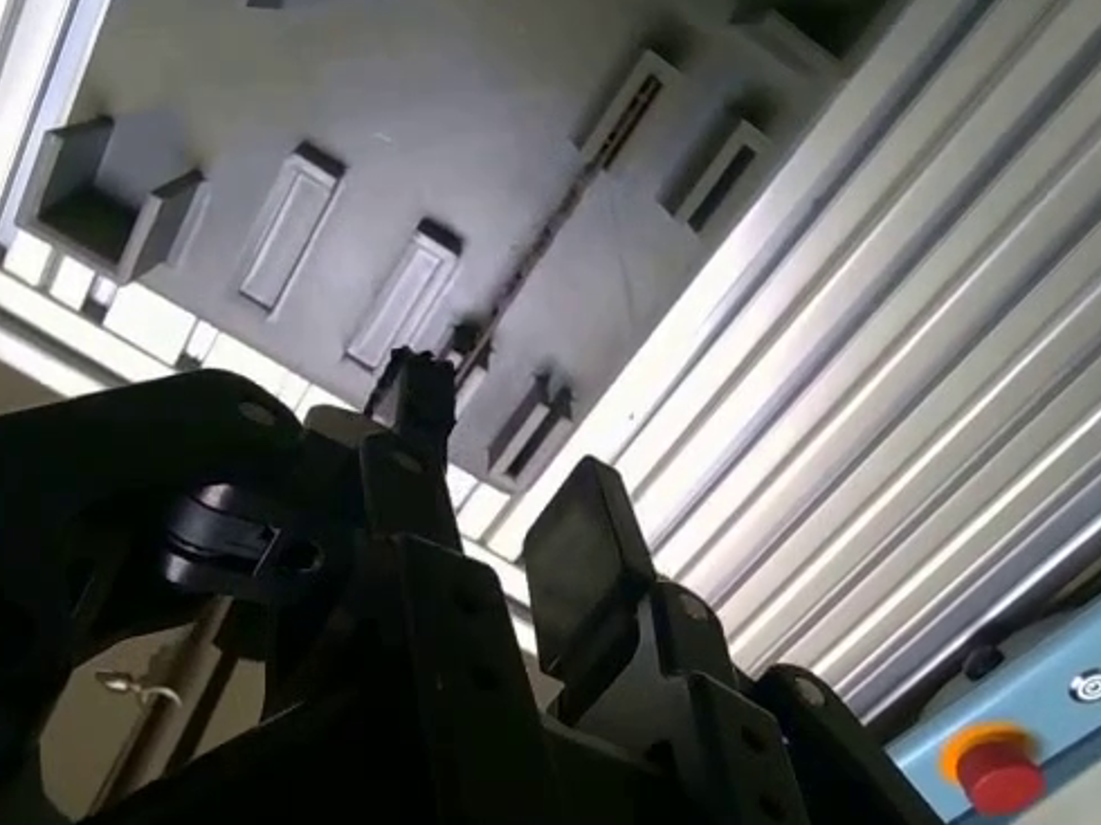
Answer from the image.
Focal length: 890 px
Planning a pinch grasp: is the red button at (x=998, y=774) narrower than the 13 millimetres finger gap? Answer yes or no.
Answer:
No.
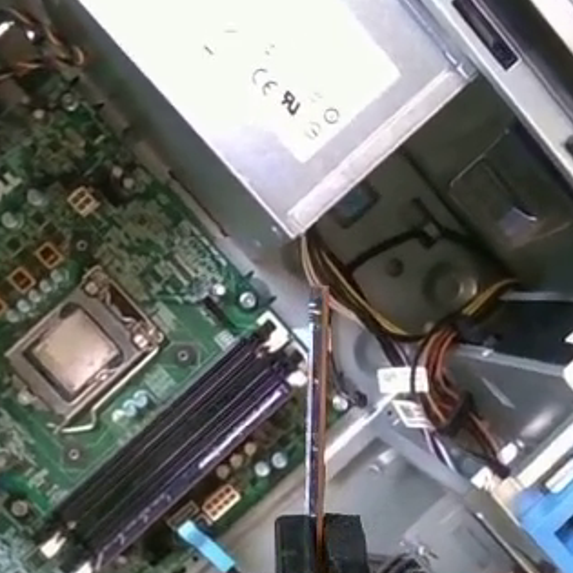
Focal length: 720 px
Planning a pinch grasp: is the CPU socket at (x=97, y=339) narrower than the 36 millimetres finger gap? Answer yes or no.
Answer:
No.
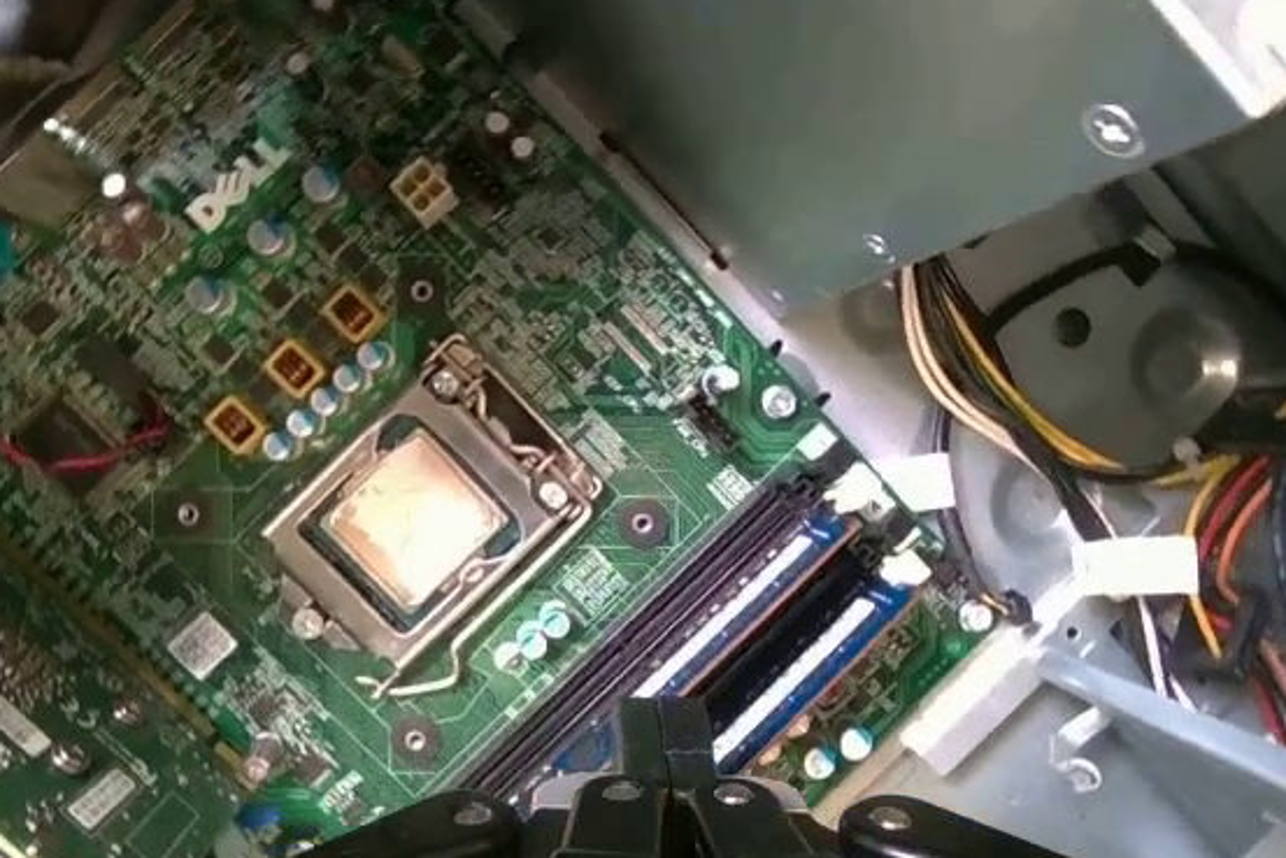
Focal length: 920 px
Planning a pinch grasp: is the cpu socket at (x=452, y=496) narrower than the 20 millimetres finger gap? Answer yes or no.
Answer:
No.
